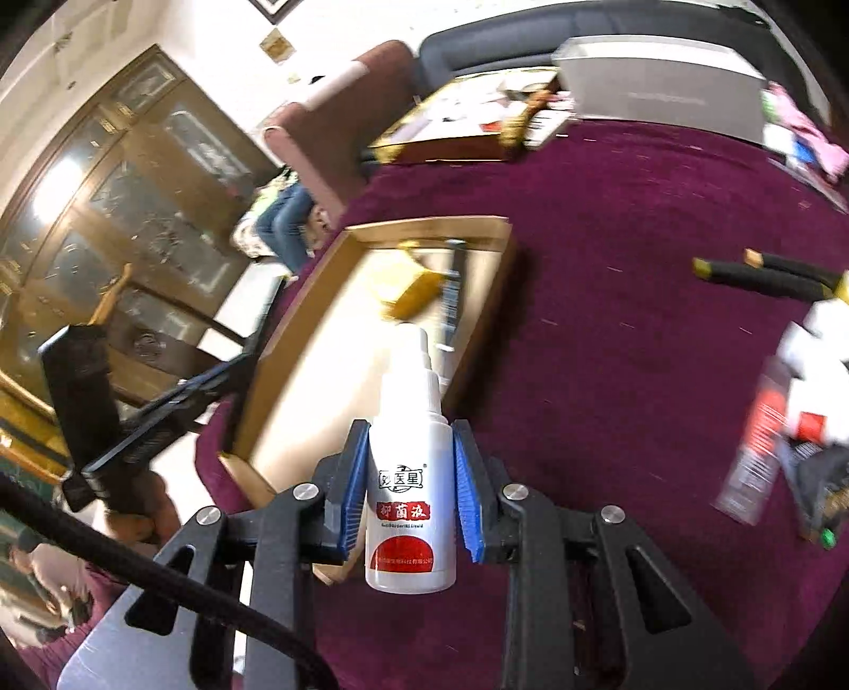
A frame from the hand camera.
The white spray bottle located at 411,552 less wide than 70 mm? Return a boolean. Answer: true
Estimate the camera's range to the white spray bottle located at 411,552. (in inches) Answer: about 3.3 in
